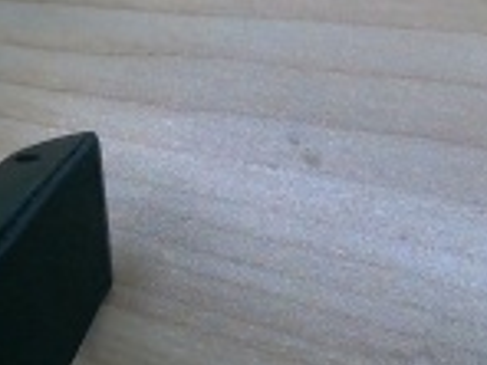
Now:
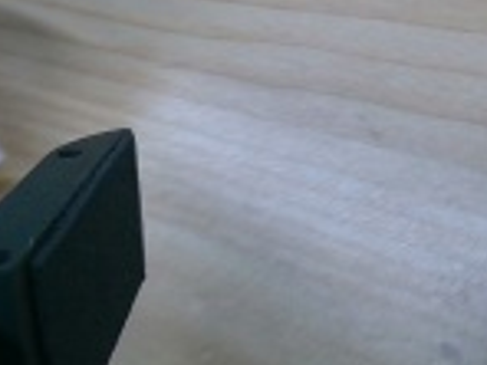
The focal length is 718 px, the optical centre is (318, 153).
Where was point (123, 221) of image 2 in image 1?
on the gripper
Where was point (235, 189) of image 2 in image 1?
[144, 240]
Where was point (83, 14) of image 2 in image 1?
out of view
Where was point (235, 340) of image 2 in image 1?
out of view
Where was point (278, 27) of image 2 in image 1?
[188, 37]
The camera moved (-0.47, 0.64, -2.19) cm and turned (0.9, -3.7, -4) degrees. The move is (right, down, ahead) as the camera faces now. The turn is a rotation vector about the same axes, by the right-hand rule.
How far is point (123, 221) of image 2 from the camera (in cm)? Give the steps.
In image 1: it moves with the camera, so can't triangulate
Depth ≈ 9.1 cm
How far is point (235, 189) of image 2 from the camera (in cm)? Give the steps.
In image 1: (144, 240)
Lens distortion: small
Without the rotation = (144, 240) rotated by (-0.9, 3.7, 4) degrees = (186, 240)
Shift in y = 240 - 189 = 51 px
Pixels from centre = 240 - 153 = 87 px
Depth = (focal length * move down - pixels from centre * move ahead) / shift = (718 * 0.64 - 87 * (-2.19)) / 51 = (459.52 - (-190.53)) / 51 = 650.05 / 51 = 12.7 cm
